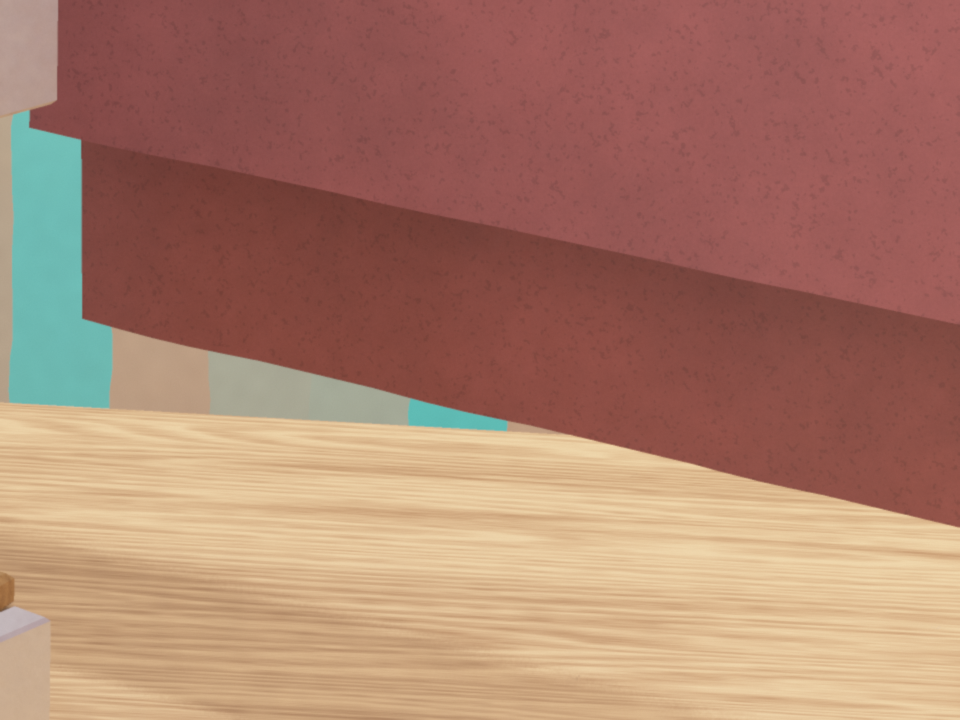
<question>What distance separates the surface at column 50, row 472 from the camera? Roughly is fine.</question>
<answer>134 centimeters</answer>
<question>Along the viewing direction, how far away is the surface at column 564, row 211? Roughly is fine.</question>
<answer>98 centimeters</answer>
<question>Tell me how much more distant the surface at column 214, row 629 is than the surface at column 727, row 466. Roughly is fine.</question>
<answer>21 centimeters</answer>
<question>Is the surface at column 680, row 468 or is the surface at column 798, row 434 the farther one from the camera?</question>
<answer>The surface at column 680, row 468</answer>
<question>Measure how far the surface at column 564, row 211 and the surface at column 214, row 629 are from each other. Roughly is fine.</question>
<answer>29 centimeters</answer>
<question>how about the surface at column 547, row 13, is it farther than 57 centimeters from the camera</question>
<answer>Yes</answer>
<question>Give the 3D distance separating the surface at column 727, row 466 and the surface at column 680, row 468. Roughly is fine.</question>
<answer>37 centimeters</answer>
